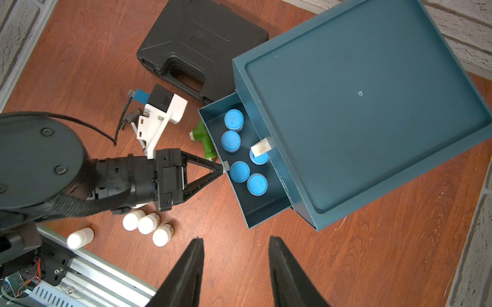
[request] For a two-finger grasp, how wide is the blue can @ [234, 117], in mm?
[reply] roughly 35 mm
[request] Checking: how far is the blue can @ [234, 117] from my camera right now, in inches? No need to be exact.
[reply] roughly 12 in
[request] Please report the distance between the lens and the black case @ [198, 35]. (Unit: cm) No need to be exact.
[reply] roughly 36 cm
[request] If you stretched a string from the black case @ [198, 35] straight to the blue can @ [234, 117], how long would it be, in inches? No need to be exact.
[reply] roughly 8 in
